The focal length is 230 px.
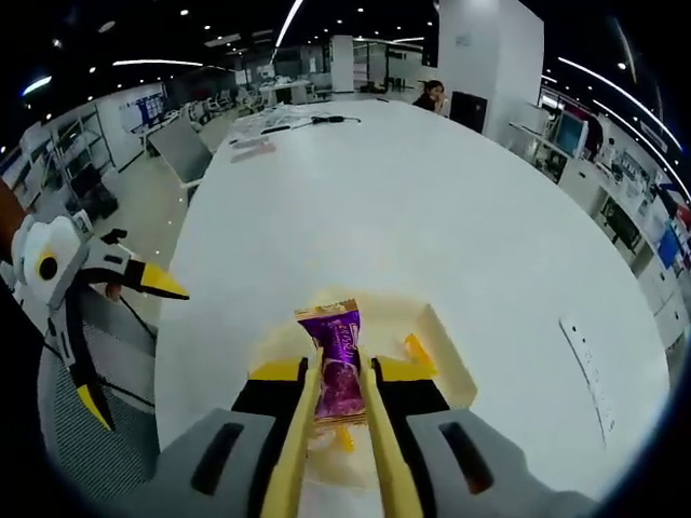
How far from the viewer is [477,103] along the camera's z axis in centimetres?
168.5

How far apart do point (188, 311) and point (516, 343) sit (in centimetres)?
44.7

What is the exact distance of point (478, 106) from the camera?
1.69 meters

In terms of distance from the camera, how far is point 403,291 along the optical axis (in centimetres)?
28.2

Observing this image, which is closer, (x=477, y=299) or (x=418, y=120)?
(x=477, y=299)

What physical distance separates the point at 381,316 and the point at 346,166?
405 millimetres

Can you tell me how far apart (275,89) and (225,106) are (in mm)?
2099

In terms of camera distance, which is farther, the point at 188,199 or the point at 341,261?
the point at 188,199

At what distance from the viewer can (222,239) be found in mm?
362

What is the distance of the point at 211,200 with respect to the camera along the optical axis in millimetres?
455

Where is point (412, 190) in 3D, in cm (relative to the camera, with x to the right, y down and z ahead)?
(14.7, -14.5, 44.4)

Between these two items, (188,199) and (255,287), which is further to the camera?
(188,199)

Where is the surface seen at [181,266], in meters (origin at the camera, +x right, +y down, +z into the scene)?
(-0.275, 0.010, 0.322)

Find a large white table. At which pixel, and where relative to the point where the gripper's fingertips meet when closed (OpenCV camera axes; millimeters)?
(432, 205), offset (163, -161, 280)

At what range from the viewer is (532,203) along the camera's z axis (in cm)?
43.6

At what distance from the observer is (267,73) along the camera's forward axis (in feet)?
13.96

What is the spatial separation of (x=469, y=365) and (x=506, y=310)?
106 mm

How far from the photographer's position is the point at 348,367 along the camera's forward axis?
116 mm

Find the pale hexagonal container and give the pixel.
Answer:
(448, 360)

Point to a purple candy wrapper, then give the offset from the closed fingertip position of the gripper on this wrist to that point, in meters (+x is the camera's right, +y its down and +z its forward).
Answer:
(336,360), offset (-0.015, 0.002, -0.008)
